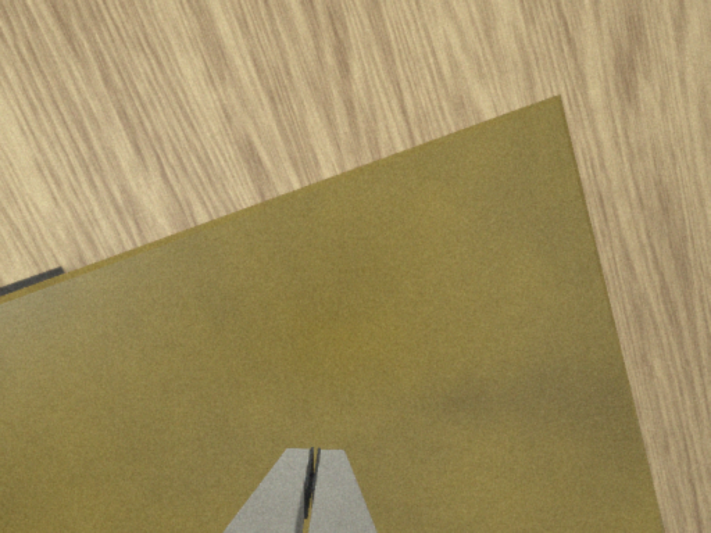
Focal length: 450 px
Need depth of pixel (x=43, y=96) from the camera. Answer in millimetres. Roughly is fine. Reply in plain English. Depth: 805 mm.
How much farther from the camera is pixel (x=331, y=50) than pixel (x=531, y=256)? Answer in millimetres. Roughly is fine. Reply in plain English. Pixel (x=331, y=50) sits 651 mm further back.
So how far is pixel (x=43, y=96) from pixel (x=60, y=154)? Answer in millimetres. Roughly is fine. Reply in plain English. Estimated: 102 mm.
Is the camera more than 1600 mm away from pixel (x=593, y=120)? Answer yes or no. no
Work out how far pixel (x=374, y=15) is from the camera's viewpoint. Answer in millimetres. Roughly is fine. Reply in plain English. 777 mm, roughly.
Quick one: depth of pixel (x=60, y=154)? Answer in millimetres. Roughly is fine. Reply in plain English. I'd say 827 mm.
